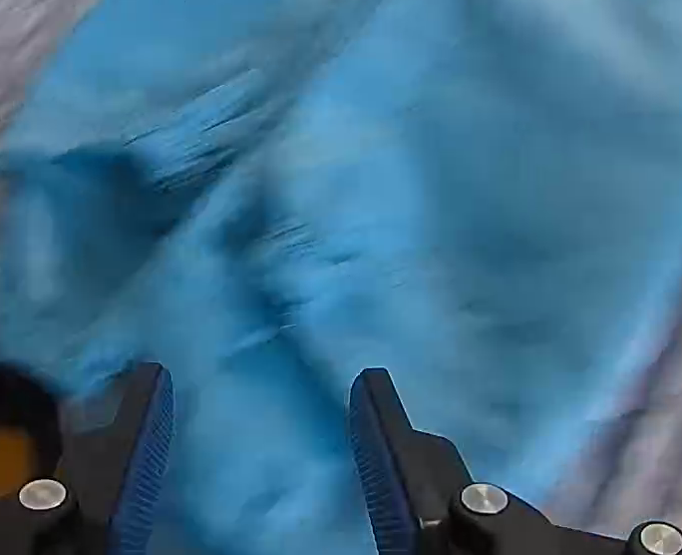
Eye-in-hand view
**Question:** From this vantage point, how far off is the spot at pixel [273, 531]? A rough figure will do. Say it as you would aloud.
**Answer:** seven inches

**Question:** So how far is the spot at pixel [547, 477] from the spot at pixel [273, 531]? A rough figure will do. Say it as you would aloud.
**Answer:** three inches

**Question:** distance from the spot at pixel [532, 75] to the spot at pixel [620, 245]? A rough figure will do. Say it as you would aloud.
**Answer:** three inches

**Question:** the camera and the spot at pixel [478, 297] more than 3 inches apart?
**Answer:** yes

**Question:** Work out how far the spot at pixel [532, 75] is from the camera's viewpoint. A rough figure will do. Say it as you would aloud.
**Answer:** eight inches

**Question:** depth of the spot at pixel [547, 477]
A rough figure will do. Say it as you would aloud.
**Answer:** seven inches

